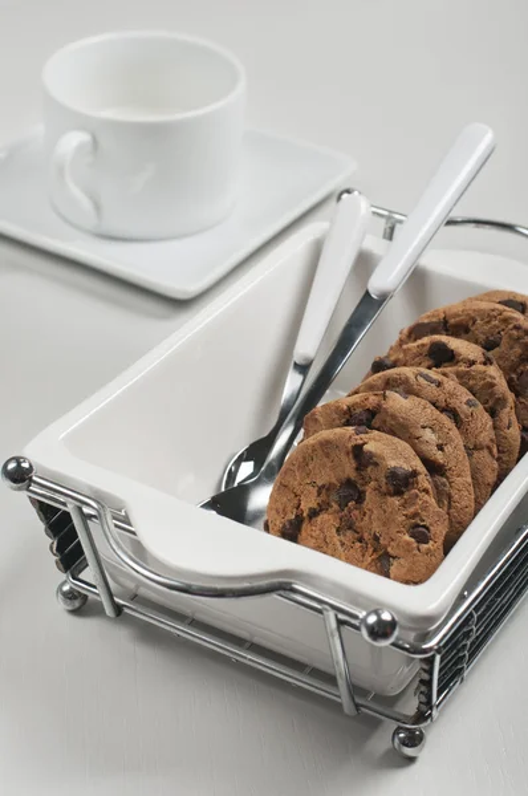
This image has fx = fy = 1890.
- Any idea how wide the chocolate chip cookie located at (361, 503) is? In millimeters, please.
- 56 millimeters
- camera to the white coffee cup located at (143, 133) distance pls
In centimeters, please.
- 77.1 centimeters
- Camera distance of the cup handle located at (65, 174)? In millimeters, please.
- 783 millimeters
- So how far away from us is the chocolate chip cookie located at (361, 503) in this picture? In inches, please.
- 23.5 inches
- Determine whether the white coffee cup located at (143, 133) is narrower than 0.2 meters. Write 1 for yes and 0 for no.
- 1
